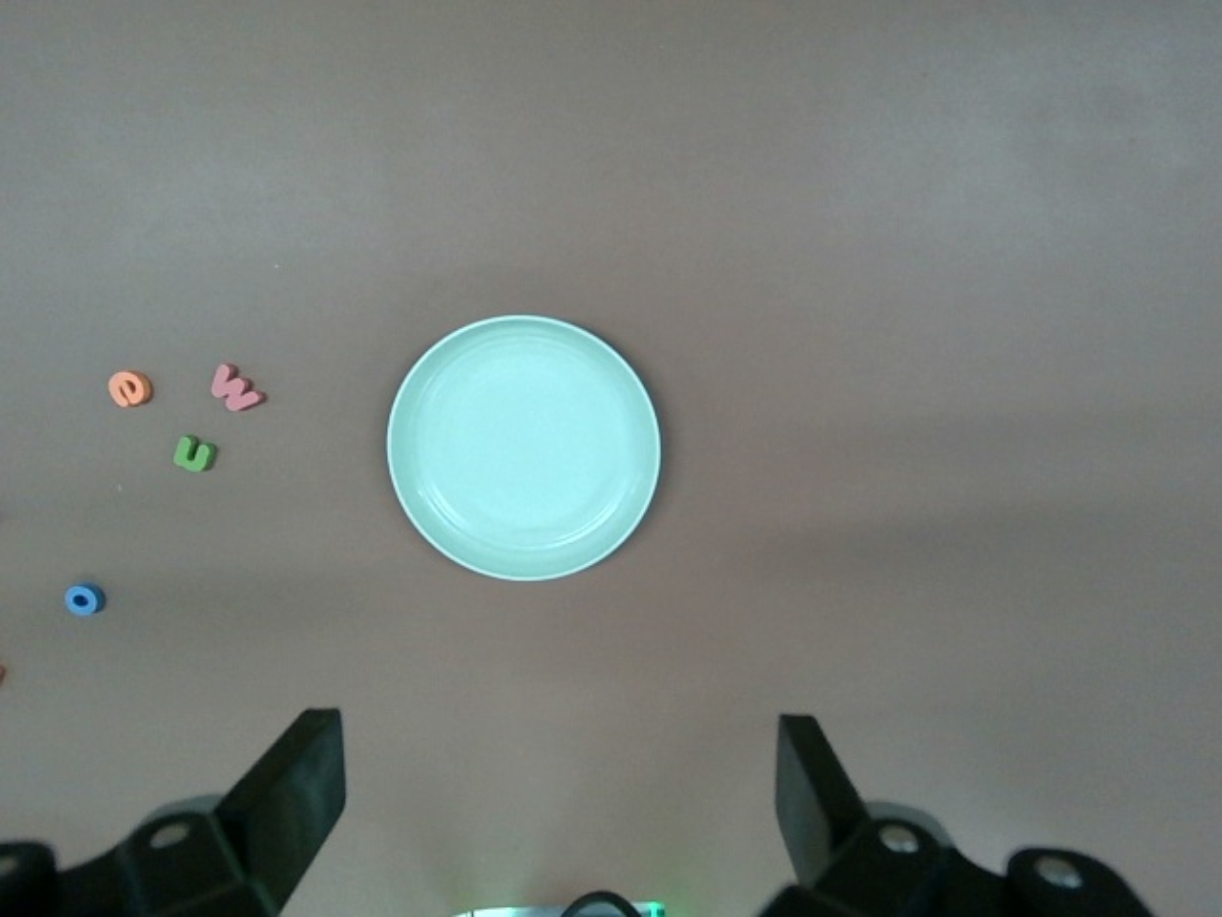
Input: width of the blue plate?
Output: ~20 centimeters.
